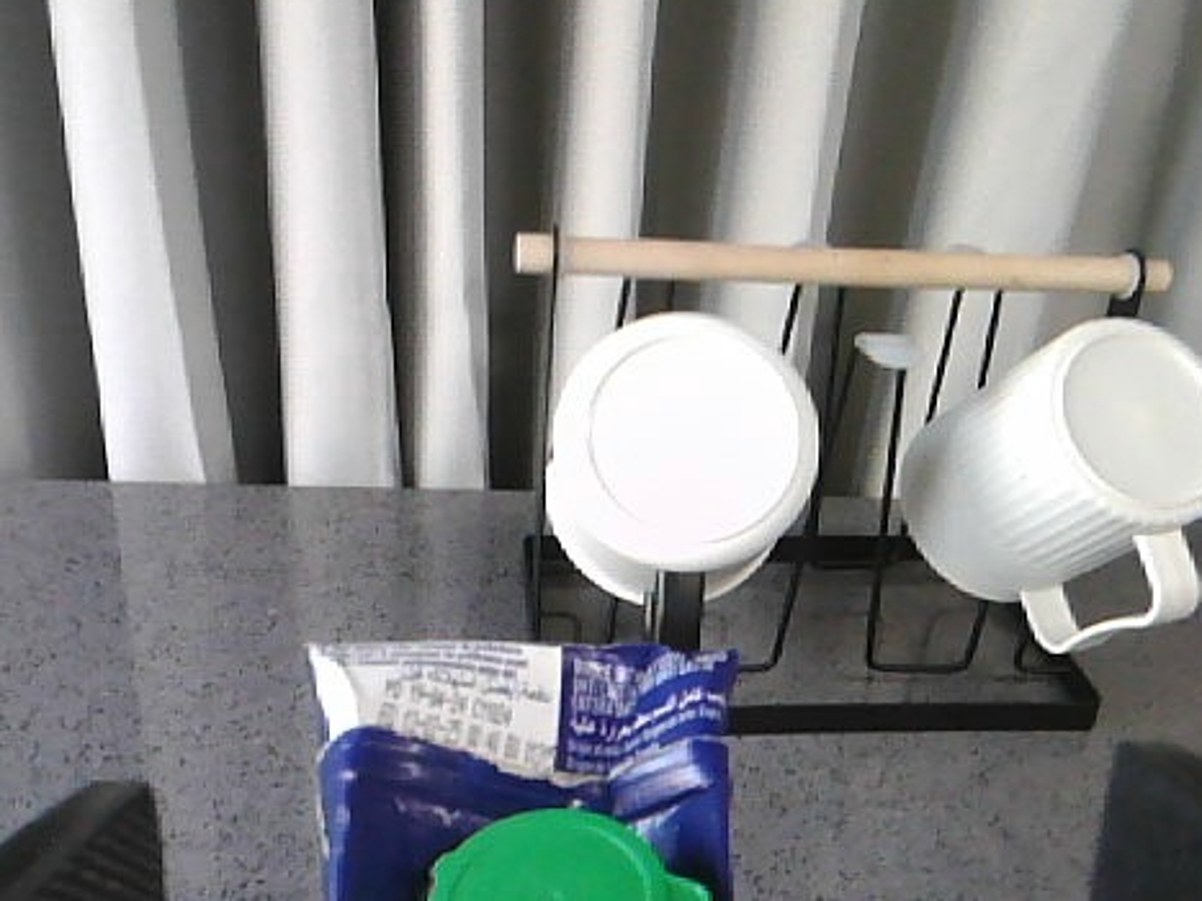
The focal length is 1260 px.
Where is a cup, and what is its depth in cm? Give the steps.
Position in the image: (1097, 451)
Opposite edges: (1007, 376), (1173, 618)
Span in pixels = √((1173 − 1007)² + (618 − 376)²) = 293 px
Real span ≈ 9.8 cm
Distance = focal length × real span / span in pixels = 1260 × 9.8 / 293 = 42.1 cm
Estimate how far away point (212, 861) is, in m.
0.41
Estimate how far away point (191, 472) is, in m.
0.61
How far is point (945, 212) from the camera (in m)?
0.61
